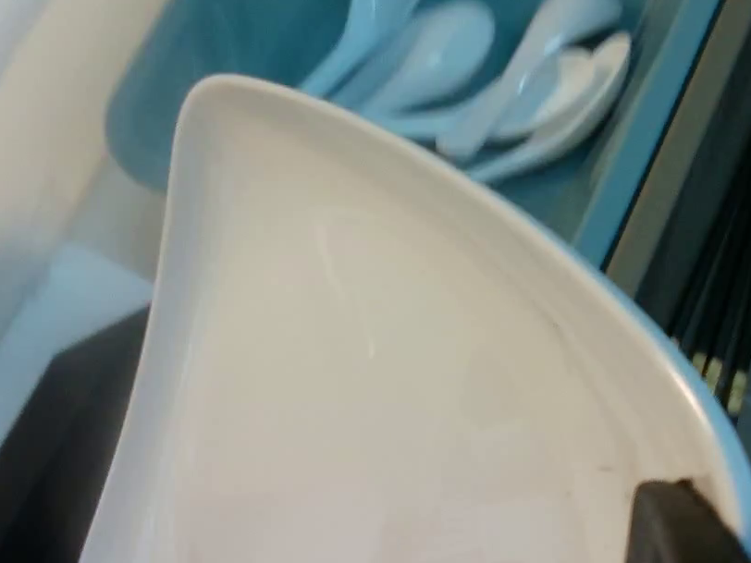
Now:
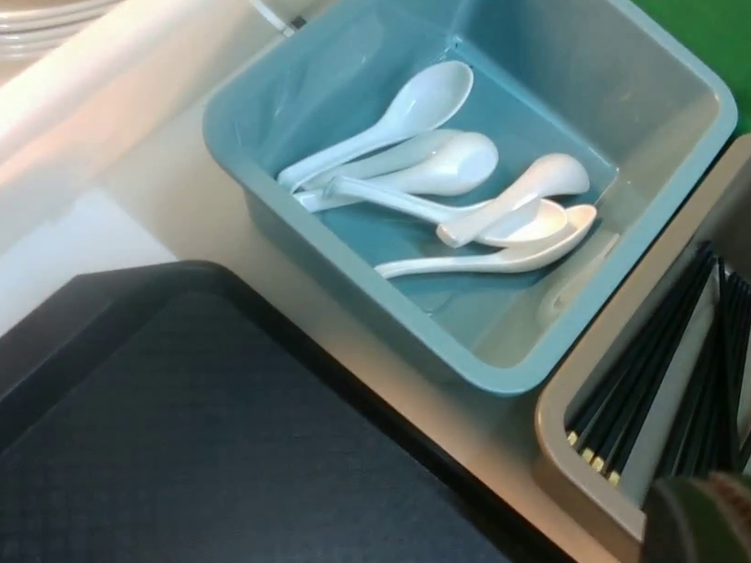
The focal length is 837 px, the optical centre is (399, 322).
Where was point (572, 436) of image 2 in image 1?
[675, 340]
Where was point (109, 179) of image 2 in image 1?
[79, 232]
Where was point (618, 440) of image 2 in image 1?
[736, 329]
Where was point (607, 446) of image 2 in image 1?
[722, 342]
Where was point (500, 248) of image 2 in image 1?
[524, 137]
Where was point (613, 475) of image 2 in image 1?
[738, 377]
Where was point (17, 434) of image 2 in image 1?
[49, 536]
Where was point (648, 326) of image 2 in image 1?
[742, 172]
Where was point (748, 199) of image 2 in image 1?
out of view
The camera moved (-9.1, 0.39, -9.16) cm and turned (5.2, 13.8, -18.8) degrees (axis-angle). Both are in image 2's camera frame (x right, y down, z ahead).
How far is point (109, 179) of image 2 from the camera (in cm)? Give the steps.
Match in image 1: (79, 232)
Lens distortion: small
Without the rotation = (79, 232) rotated by (-5.2, -13.8, 18.8) degrees = (-130, 156)
Parallax in x = -130 - 109 = -239 px
Pixels from centre = -130 - 399 = -529 px
Depth = (focal length · move right - pixels from centre · move ahead) / parallax = (837 · (-9.1) - (-529) · (-9.16)) / (-239) = (-7616.7 - 4845.64) / (-239) = -12462.34 / (-239) = 52.1 cm
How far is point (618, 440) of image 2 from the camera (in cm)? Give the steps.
Match in image 1: (736, 329)
Lens distortion: small
Without the rotation = (736, 329) rotated by (-5.2, -13.8, 18.8) degrees = (493, 473)
Parallax in x = 493 - 618 = -125 px
Pixels from centre = 493 - 399 = 94 px
Depth = (focal length · move right - pixels from centre · move ahead) / parallax = (837 · (-9.1) - 94 · (-9.16)) / (-125) = (-7616.7 - (-861.04)) / (-125) = -6755.66 / (-125) = 54.0 cm
